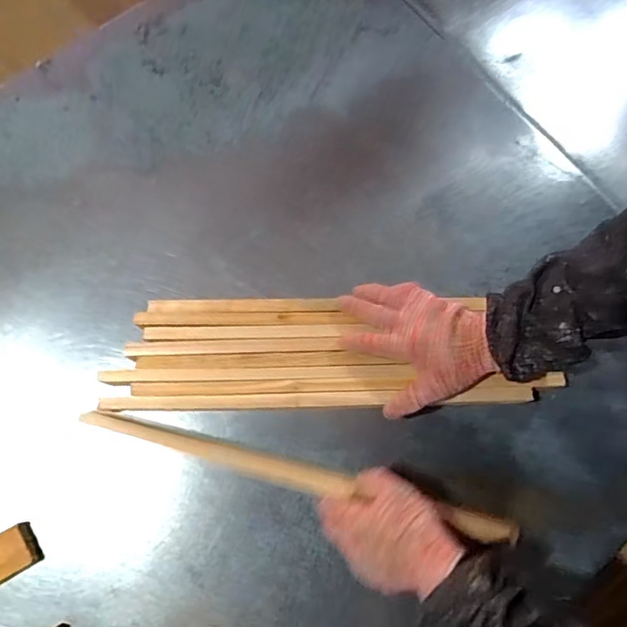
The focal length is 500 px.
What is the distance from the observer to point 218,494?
0.58 m

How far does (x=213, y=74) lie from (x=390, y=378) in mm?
515

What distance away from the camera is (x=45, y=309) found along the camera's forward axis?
25.05 inches

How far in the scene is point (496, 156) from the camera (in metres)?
0.71

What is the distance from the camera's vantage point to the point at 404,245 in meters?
0.67

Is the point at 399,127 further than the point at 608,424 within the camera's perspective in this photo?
Yes

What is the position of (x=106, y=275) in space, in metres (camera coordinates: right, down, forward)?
(-0.270, -0.050, 0.647)

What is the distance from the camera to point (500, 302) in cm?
51.7

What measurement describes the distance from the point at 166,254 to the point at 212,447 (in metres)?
0.26

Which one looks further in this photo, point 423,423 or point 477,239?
point 477,239

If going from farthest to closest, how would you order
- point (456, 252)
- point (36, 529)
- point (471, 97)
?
1. point (471, 97)
2. point (456, 252)
3. point (36, 529)

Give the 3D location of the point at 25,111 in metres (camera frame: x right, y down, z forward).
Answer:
(-0.409, -0.287, 0.705)

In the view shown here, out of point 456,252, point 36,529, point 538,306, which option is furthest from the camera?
point 456,252

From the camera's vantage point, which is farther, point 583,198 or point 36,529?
point 583,198

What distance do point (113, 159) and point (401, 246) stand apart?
0.42 metres

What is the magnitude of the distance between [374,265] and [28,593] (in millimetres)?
561

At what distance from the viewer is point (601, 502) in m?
0.60

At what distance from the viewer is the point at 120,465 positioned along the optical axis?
0.59 metres

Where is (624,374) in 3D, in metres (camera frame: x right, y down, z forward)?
(0.388, 0.076, 0.618)

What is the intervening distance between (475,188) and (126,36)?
56.6 cm

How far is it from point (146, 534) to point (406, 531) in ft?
0.98

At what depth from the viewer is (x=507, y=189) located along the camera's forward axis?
2.282 ft

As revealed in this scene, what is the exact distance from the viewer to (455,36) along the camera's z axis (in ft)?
2.53
